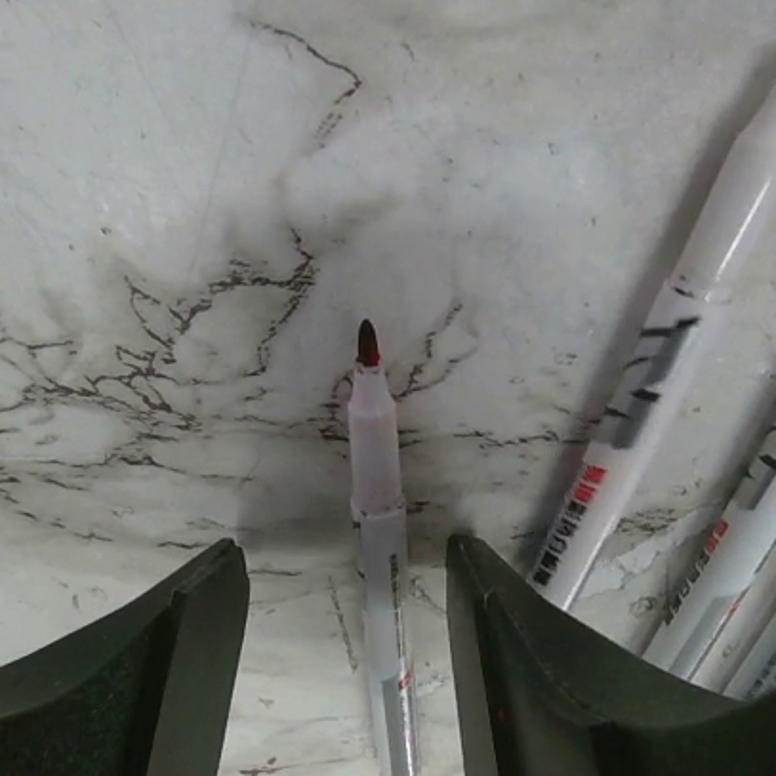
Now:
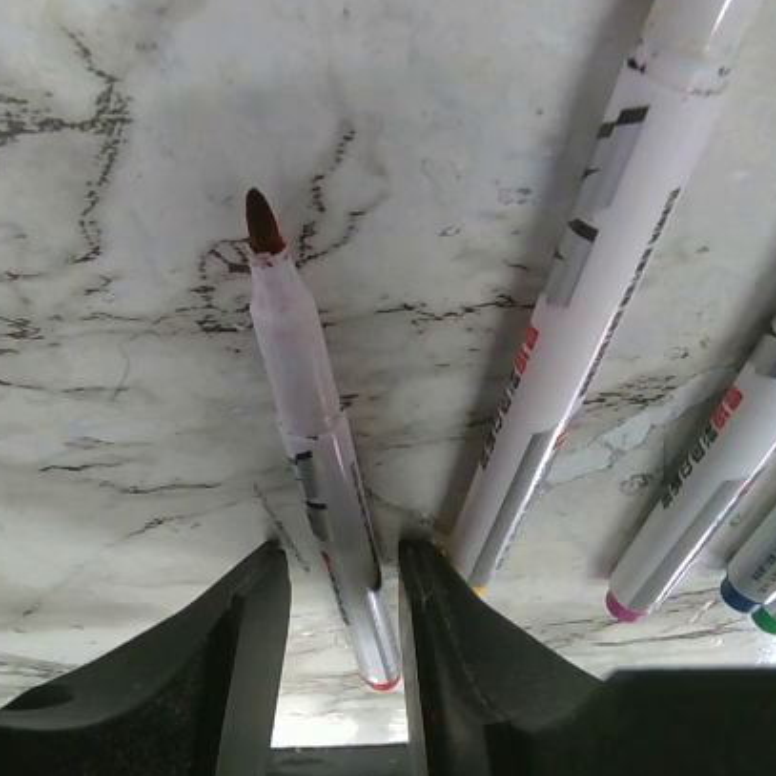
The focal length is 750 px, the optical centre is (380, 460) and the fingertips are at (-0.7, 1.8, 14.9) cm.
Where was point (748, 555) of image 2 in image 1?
[739, 683]
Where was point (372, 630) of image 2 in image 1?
[401, 723]
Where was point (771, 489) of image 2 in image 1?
[755, 622]
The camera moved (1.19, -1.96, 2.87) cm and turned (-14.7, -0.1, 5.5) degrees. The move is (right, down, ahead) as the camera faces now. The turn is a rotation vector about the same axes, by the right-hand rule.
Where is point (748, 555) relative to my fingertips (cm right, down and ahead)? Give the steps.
Same point in image 1: (739, 683)
Lens distortion: small
Corrected for the turn = (739, 683) rotated by (14.7, 0.1, -5.5) degrees = (738, 451)
Disparity in y = 451 - 555 = -104 px
Pixels from centre = 451 - 460 = -9 px
Depth = (focal length * move down - pixels from centre * move ahead) / disparity = (750 * (-1.96) - (-9) * 2.87) / (-104) = (-1470 - (-25.83)) / (-104) = -1444.17 / (-104) = 13.9 cm
Right of the camera = (x - centre x) * depth / focal length = (748 - 380) * 13.9 / 750 = 6.8 cm
Down from the camera = (y - centre y) * depth / focal length = (555 - 460) * 13.9 / 750 = 1.8 cm
From the fingertips = (right, down, depth) - fingertips = (6.8, 1.8, 13.9) - (-0.7, 1.8, 14.9) = (7.5, 0.0, -1.0) cm
Between the fingers? no
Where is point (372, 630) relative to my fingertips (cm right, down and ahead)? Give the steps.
Same point in image 1: (401, 723)
Lens distortion: small
Corrected for the turn = (401, 723) rotated by (14.7, 0.1, -5.5) degrees = (416, 518)
Disparity in y = 518 - 630 = -112 px
Pixels from centre = 518 - 460 = 58 px
Depth = (focal length * move down - pixels from centre * move ahead) / disparity = (750 * (-1.96) - 58 * 2.87) / (-112) = (-1470 - 166.46) / (-112) = -1636.46 / (-112) = 14.6 cm
Right of the camera = (x - centre x) * depth / focal length = (372 - 380) * 14.6 / 750 = -0.2 cm
Down from the camera = (y - centre y) * depth / focal length = (630 - 460) * 14.6 / 750 = 3.3 cm
From the fingertips = (right, down, depth) - fingertips = (-0.2, 3.3, 14.6) - (-0.7, 1.8, 14.9) = (0.5, 1.5, -0.3) cm
Between the fingers? yes
